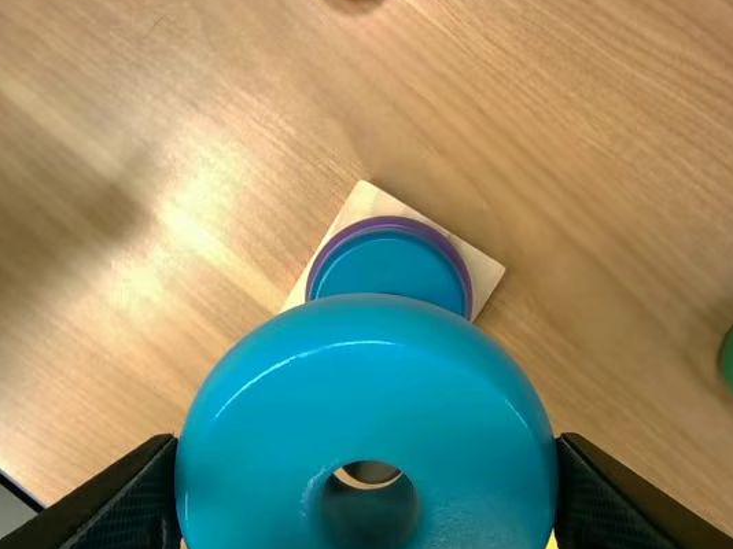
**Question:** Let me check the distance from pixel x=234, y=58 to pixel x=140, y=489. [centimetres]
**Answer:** 24.3 cm

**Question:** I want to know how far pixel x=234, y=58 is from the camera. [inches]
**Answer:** Estimated at 10.7 in.

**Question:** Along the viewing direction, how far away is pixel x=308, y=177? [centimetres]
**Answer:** Pixel x=308, y=177 sits about 27.7 cm away.

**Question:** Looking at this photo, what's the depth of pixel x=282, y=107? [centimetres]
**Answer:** 27.3 cm, roughly.

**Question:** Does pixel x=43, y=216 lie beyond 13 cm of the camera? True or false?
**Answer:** True.

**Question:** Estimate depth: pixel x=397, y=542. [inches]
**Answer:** Looks like 3.5 in.

